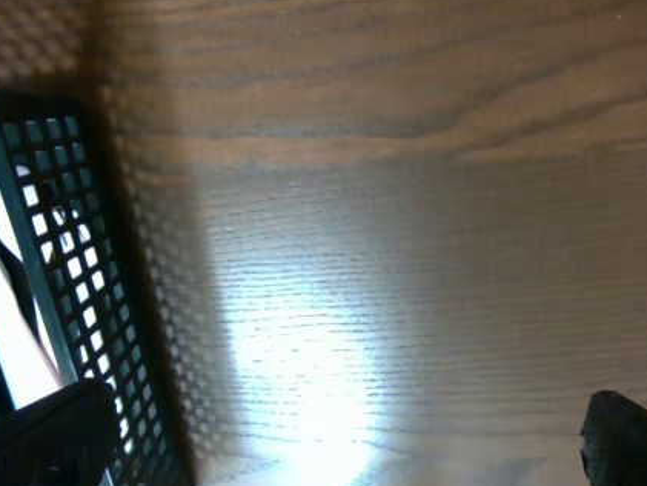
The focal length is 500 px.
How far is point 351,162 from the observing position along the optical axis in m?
0.254

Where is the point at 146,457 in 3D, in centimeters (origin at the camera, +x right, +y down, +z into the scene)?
(-9.4, 11.5, 27.0)

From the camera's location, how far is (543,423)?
28.4cm

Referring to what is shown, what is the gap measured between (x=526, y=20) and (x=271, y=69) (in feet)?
0.399

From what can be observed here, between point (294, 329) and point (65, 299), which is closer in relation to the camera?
point (65, 299)

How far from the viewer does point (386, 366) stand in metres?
0.286

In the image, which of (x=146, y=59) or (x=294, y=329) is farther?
(x=294, y=329)

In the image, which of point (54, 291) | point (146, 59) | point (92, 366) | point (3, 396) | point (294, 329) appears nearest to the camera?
point (54, 291)

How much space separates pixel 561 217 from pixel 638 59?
8.0 cm

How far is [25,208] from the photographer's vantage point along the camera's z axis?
19.1 cm

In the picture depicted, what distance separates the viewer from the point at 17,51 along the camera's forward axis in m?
0.259

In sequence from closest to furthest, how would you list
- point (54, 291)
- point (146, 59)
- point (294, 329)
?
point (54, 291) < point (146, 59) < point (294, 329)

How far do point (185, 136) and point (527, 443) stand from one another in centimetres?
26.1

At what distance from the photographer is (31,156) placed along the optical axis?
0.207 metres

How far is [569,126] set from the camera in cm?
23.4

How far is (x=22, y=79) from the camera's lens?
10.37 inches

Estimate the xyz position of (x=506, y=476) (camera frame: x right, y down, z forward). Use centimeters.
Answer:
(11.2, 14.2, 29.8)

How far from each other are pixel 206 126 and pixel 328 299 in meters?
0.112

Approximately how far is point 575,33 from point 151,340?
27.4 centimetres

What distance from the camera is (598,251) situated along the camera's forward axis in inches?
9.84

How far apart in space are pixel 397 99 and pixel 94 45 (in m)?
0.154

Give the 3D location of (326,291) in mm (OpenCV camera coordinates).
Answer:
(2, 27, 277)

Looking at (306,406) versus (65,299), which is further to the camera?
(306,406)
